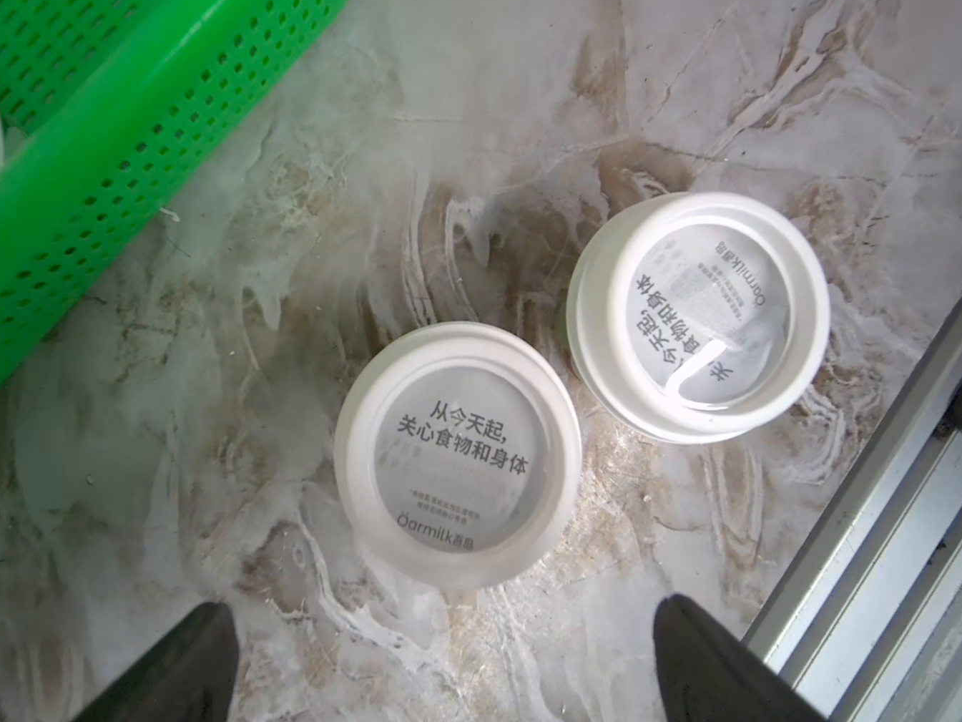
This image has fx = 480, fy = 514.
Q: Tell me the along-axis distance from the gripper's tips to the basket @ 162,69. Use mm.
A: 60 millimetres along the approach axis.
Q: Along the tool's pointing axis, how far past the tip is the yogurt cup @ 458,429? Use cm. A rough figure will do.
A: 5 centimetres in the pointing direction.
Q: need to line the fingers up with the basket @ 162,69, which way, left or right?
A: Left, I think.
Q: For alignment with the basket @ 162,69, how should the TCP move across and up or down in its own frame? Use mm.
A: Move the gripper 63 millimetres left and 91 millimetres up.
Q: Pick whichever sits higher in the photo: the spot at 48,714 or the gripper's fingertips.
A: In the photo, the gripper's fingertips appear higher than the spot at 48,714.
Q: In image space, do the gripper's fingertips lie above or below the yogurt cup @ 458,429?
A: The gripper's fingertips appear below the yogurt cup @ 458,429 in the camera image.
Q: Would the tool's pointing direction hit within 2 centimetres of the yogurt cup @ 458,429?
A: yes
